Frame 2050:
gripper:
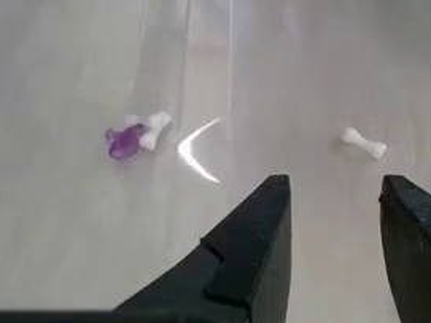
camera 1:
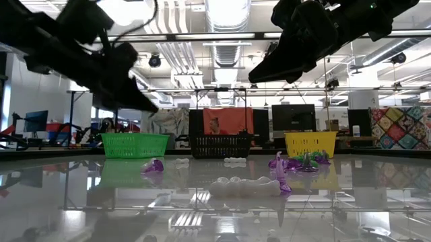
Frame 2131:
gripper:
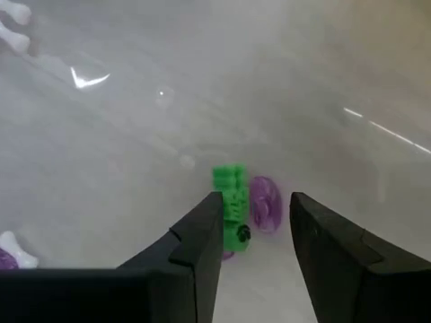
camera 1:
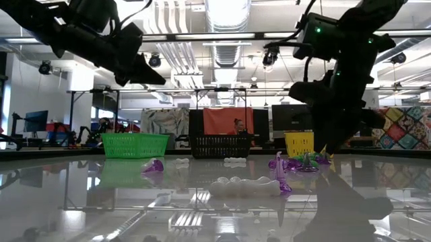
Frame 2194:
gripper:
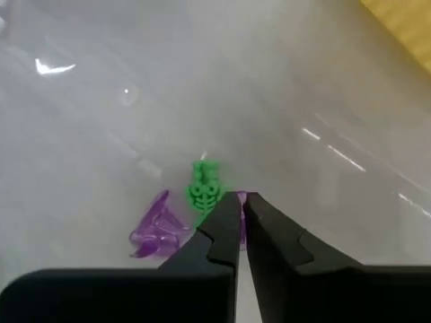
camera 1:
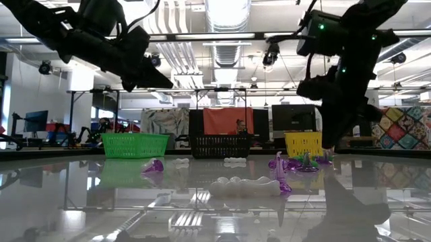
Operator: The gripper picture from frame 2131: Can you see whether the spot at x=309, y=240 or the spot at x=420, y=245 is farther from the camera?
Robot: the spot at x=420, y=245
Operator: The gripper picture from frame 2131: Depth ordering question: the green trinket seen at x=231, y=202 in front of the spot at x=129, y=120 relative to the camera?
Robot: yes
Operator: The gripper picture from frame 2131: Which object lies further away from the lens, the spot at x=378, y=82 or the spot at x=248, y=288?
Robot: the spot at x=248, y=288
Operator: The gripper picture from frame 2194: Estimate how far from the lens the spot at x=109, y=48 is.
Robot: approximately 5.5 inches
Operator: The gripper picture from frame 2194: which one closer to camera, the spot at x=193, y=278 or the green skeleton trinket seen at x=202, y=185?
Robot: the spot at x=193, y=278
